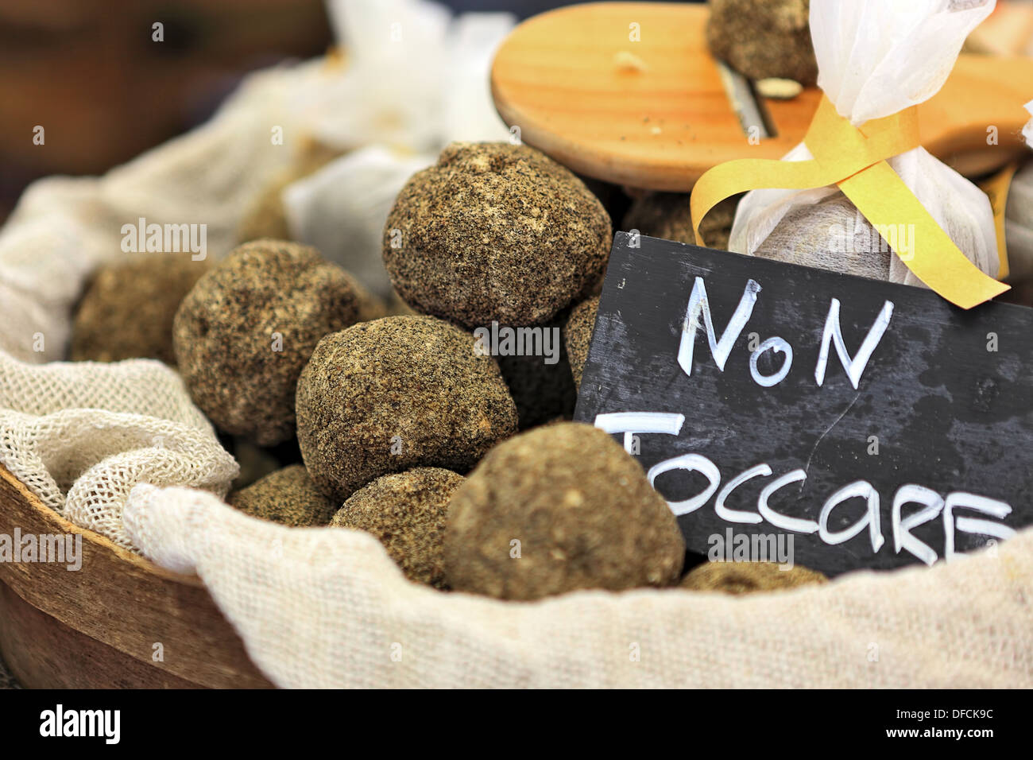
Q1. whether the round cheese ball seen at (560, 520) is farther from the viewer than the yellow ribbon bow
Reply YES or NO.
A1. NO

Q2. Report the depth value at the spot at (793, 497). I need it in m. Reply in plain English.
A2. The distance from the camera to the spot at (793, 497) comes out to 0.501 metres.

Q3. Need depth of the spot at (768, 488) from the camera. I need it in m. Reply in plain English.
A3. Seen from the camera, the spot at (768, 488) lies at a depth of 0.502 metres.

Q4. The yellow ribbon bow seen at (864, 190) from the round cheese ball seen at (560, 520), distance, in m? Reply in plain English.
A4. The estimated distance from the round cheese ball seen at (560, 520) to the yellow ribbon bow seen at (864, 190) is 0.181 metres.

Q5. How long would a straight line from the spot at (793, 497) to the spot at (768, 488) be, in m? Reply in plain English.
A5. Going straight from the spot at (793, 497) to the spot at (768, 488) covers 0.009 metres.

